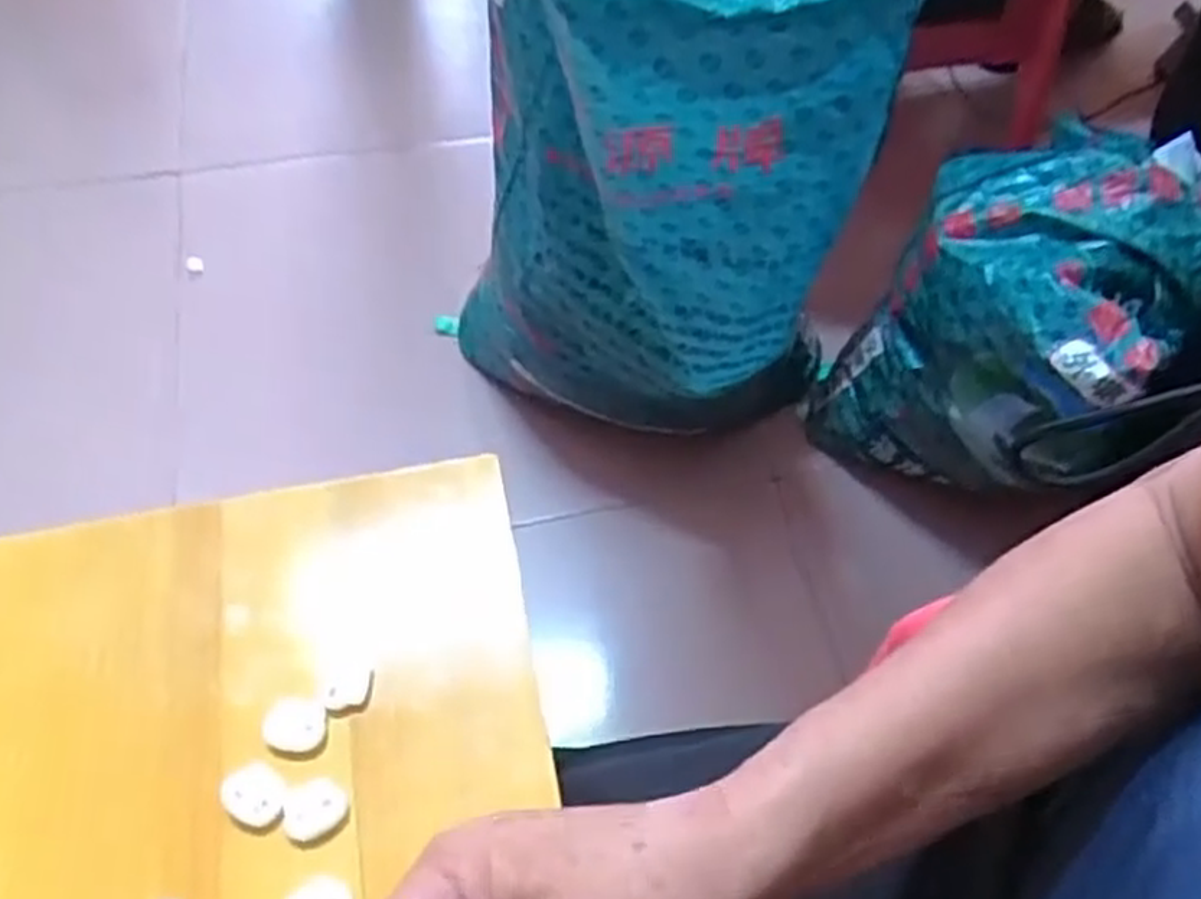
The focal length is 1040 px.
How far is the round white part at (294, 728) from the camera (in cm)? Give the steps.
Opposite edges: (261, 729), (327, 729)
Physical span ≈ 2.6 cm
Span in the image = 327 - 261 = 66 px
Distance from the camera = focal length · physical span / span in the image = 1040 · 2.6 / 66 = 41.0 cm
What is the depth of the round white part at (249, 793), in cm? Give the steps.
Opposite edges: (254, 762), (254, 832)
Physical span ≈ 2.6 cm
Span in the image = 832 - 762 = 70 px
Distance from the camera = focal length · physical span / span in the image = 1040 · 2.6 / 70 = 38.6 cm
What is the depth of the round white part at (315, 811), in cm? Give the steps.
Opposite edges: (317, 777), (316, 845)
Physical span ≈ 2.5 cm
Span in the image = √((317 - 316)² + (845 - 777)²) = 68 px
Distance from the camera = focal length · physical span / span in the image = 1040 · 2.5 / 68 = 38.2 cm
